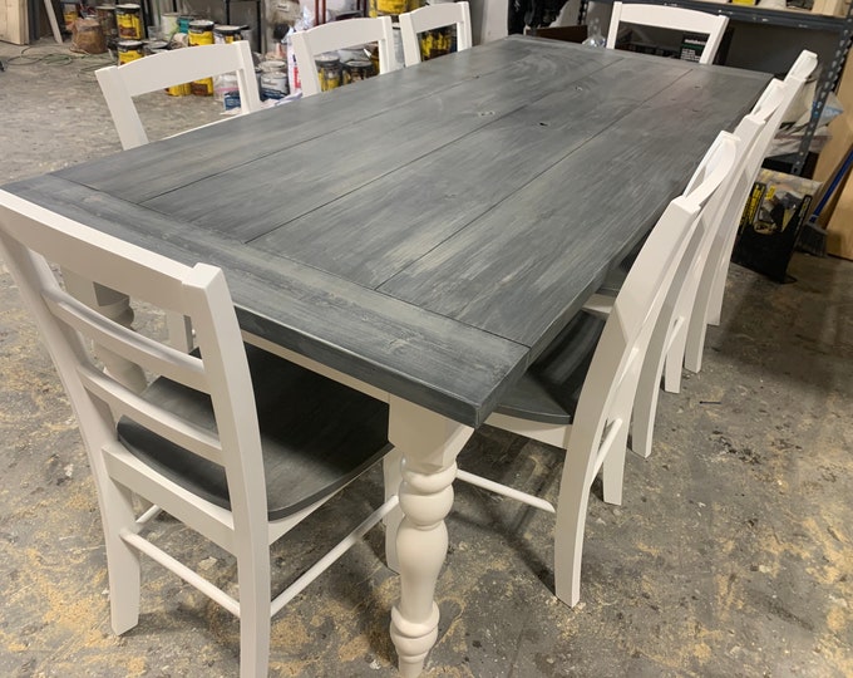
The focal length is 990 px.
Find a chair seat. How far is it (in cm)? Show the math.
Position in the image: (286, 435)
Opposite edges: (121, 437), (386, 432)
Size in pixels = √((386 - 121)² + (437 - 432)²) = 265 px
Physical size ≈ 43.9 cm
Depth = focal length · physical size / size in pixels = 990 · 43.9 / 265 = 164.0 cm
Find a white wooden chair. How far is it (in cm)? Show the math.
Position in the image: (601, 378)
Opposite edges: (556, 589), (721, 137)
Size in pixels = √((721 - 556)² + (589 - 137)²) = 481 px
Physical size ≈ 84.1 cm
Depth = focal length · physical size / size in pixels = 990 · 84.1 / 481 = 173.1 cm
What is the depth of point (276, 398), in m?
1.701
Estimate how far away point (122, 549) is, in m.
1.734
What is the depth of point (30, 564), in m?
1.936
